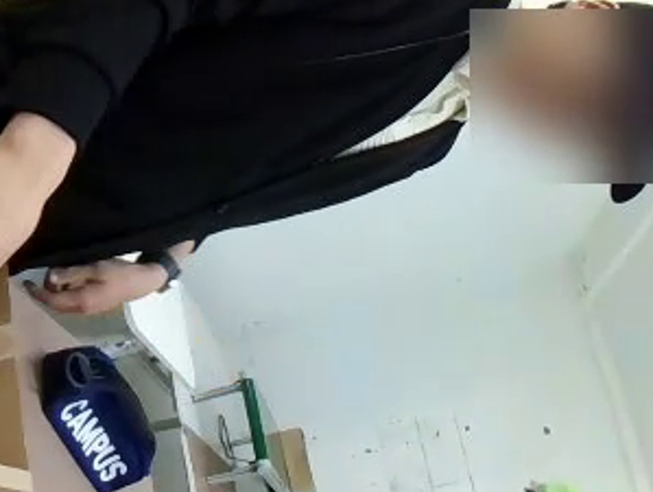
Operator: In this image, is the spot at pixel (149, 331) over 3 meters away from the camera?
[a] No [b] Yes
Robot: [a] No
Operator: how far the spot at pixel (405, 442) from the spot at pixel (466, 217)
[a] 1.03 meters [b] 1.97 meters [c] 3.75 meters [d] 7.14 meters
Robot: [a] 1.03 meters
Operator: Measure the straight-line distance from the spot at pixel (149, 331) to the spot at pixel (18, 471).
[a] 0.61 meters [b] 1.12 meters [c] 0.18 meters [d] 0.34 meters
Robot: [b] 1.12 meters
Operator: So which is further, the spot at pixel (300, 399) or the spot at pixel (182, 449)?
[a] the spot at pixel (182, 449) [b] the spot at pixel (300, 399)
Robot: [b] the spot at pixel (300, 399)
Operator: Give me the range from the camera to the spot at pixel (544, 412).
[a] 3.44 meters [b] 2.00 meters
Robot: [a] 3.44 meters
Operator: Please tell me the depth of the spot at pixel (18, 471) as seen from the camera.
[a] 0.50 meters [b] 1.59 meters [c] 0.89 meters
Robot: [a] 0.50 meters
